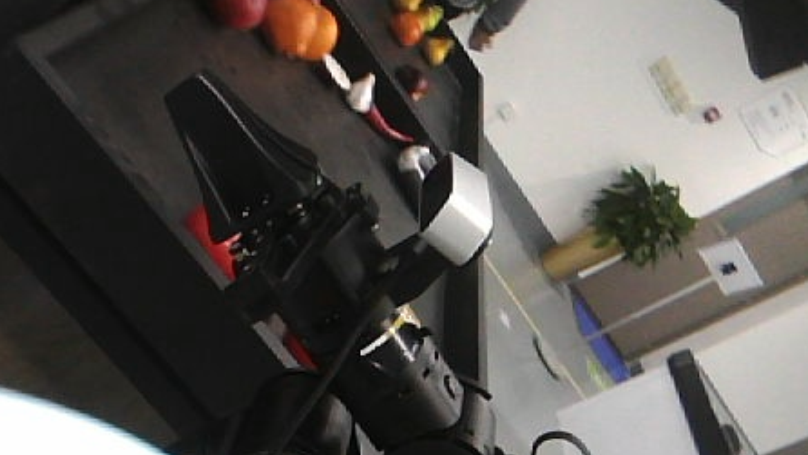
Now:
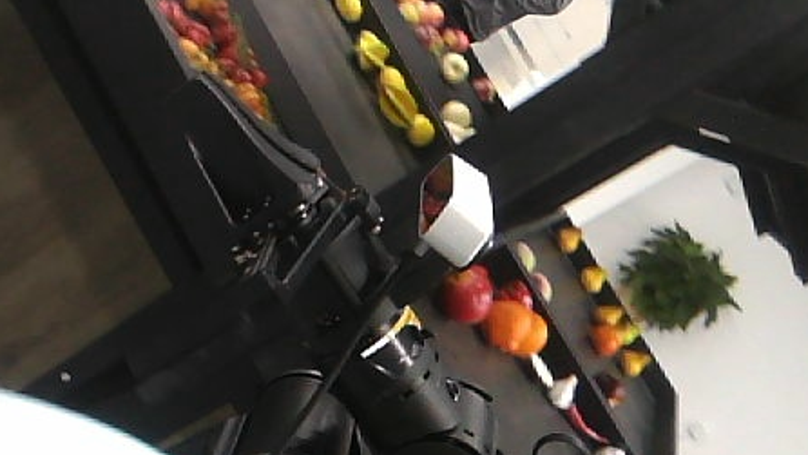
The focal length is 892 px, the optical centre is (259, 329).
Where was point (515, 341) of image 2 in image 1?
[302, 43]
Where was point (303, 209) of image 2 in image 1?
moved
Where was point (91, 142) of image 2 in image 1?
out of view
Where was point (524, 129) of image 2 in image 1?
out of view
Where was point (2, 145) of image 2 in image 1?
out of view
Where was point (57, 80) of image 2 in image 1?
out of view
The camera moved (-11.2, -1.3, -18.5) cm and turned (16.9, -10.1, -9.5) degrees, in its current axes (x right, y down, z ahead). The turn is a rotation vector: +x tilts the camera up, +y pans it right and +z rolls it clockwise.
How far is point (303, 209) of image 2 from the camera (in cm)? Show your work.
Same point in image 1: it moved, so can't triangulate
Estimated depth ≈ 44.7 cm
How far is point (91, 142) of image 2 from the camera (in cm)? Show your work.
Same point in image 1: out of view, so can't triangulate
Estimated depth ≈ 117.9 cm
